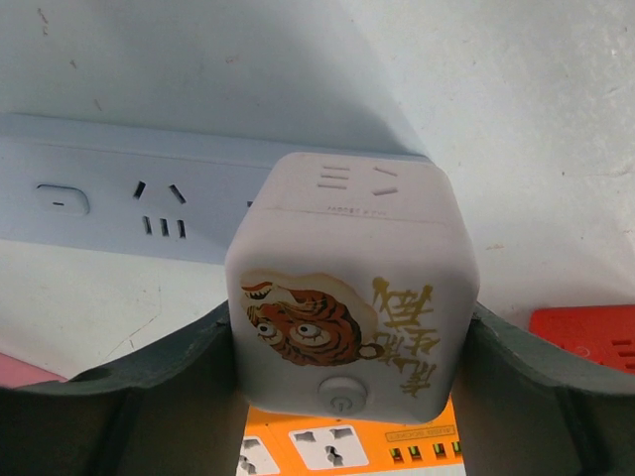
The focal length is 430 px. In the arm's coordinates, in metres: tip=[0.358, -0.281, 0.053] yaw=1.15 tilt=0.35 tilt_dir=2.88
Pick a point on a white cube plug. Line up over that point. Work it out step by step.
White cube plug: pixel (355, 297)
Spot straight below the gripper: (352, 293)
Gap right in the image ≈ 0.005 m
Gap up in the image ≈ 0.034 m
Image right, in the arm's axes = (cos(yaw), sin(yaw)) = (cos(1.15), sin(1.15)) = (0.408, 0.913)
Image up, in the arm's axes = (-sin(yaw), cos(yaw)) = (-0.913, 0.408)
Move = gap right · image right + gap up · image up = 0.005 · (0.408, 0.913) + 0.034 · (-0.913, 0.408) = (-0.029, 0.018) m
New position = tip + move = (0.358, -0.281) + (-0.029, 0.018) = (0.329, -0.263) m
Distance to move = √((-0.029)² + 0.018²) = 0.034 m
Lined up before the move (within 0.02 m)? 0.034 ≥ 0.02, so no
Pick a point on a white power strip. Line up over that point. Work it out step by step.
White power strip: pixel (102, 193)
Spot straight below the gripper: (352, 293)
Gap right in the image ≈ -0.088 m
Gap up in the image ≈ 0.031 m
Image right, in the arm's axes = (cos(yaw), sin(yaw)) = (cos(1.15), sin(1.15)) = (0.408, 0.913)
Image up, in the arm's axes = (-sin(yaw), cos(yaw)) = (-0.913, 0.408)
Move = gap right · image right + gap up · image up = -0.088 · (0.408, 0.913) + 0.031 · (-0.913, 0.408) = (-0.064, -0.068) m
New position = tip + move = (0.358, -0.281) + (-0.064, -0.068) = (0.294, -0.349) m
Distance to move = √((-0.064)² + (-0.068)²) = 0.093 m
Lined up before the move (within 0.02 m)? 0.093 ≥ 0.02, so no
